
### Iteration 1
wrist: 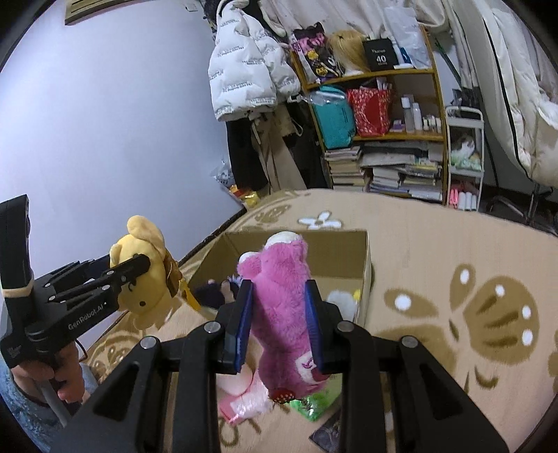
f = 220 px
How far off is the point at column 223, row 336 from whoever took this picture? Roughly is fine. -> 0.08m

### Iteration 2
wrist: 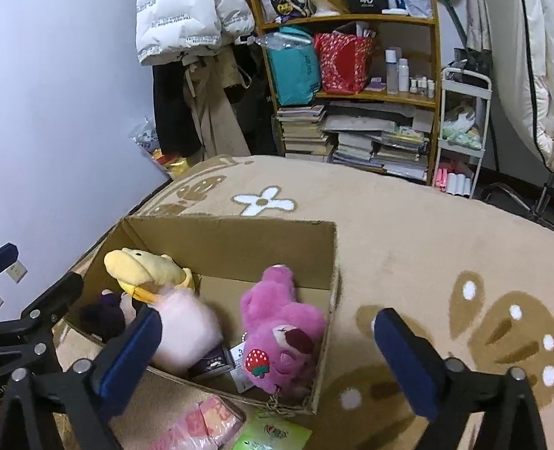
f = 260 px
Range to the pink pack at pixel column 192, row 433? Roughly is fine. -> 0.17m
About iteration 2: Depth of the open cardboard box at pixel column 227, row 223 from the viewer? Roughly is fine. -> 0.24m
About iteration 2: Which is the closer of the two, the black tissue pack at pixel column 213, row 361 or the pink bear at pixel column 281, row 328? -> the pink bear
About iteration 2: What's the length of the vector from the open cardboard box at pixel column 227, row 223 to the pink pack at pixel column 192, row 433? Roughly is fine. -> 0.20m
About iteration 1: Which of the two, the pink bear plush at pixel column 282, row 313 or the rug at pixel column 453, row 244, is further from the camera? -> the rug
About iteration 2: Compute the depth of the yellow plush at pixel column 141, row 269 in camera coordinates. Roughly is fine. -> 0.24m
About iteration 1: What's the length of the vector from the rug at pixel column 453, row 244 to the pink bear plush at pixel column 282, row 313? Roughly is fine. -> 0.39m
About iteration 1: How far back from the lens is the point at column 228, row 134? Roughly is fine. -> 1.12m
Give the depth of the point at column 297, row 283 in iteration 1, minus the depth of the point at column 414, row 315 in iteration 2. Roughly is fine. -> -0.13m
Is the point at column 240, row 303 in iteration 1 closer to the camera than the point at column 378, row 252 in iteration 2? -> yes
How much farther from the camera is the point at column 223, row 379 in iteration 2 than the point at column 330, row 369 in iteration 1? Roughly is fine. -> 0.16m
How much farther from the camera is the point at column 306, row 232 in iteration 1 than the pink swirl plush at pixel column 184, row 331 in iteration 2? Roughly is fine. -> 0.08m
